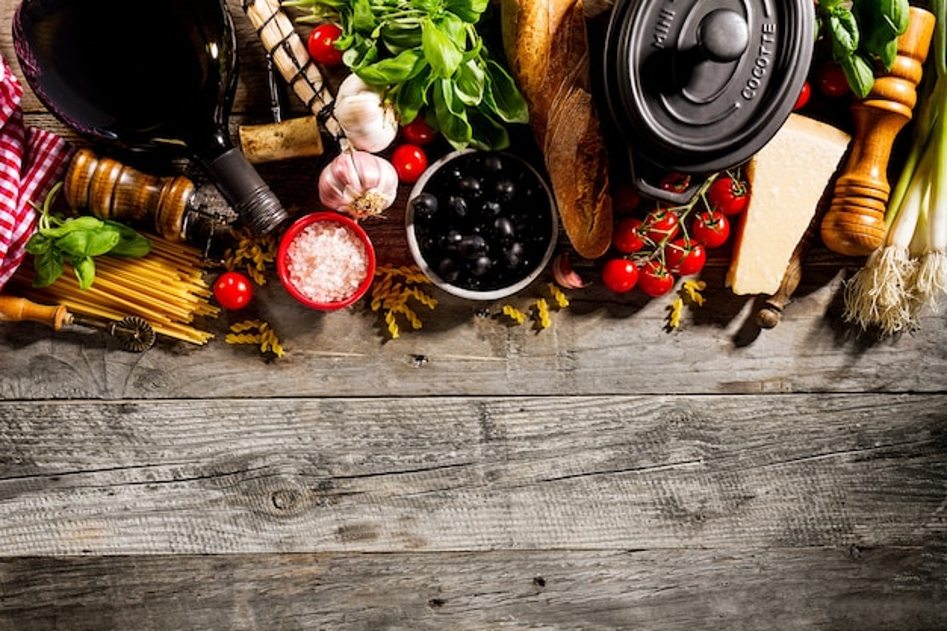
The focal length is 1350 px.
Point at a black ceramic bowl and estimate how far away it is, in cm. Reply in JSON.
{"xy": [481, 224], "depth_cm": 85.9}
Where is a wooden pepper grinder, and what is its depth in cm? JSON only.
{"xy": [876, 146], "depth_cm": 88.2}
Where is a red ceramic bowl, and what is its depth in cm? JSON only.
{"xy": [324, 261], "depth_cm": 86.8}
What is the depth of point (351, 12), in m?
0.838
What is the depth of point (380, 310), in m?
0.911
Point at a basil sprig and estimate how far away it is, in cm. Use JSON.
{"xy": [77, 244], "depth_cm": 83.3}
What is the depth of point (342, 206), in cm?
86.1
